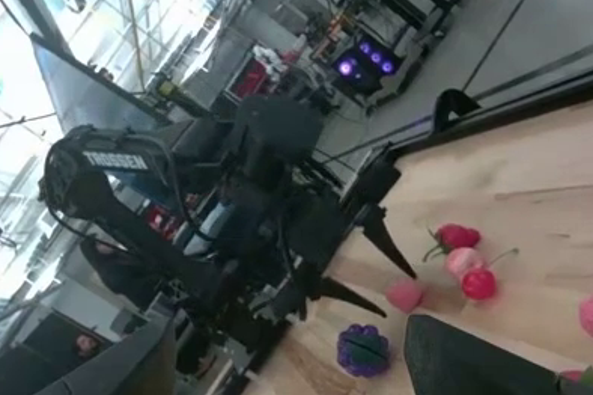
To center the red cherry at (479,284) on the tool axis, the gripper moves 16.9 centimetres right and 10.2 centimetres down.
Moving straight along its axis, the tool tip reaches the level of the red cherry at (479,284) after 24.9 centimetres.
